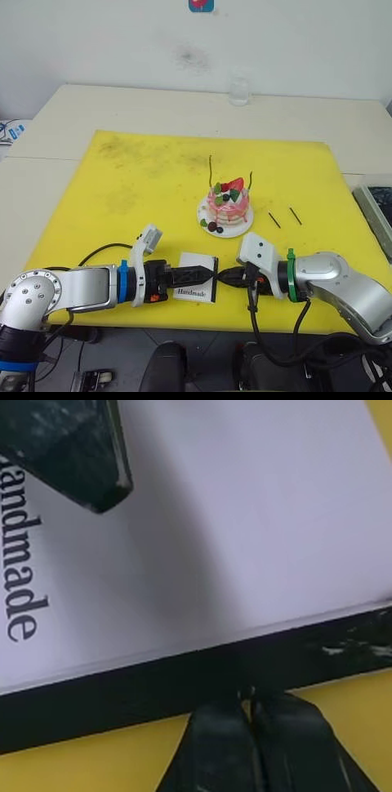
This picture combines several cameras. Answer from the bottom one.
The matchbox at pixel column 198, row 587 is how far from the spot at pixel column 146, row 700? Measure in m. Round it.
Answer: 0.02
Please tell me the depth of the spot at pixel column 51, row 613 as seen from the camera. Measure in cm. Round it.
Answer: 11
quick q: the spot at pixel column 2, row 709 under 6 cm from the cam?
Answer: Nope
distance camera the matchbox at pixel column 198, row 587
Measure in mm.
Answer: 107
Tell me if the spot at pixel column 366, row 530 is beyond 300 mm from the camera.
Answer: Nope
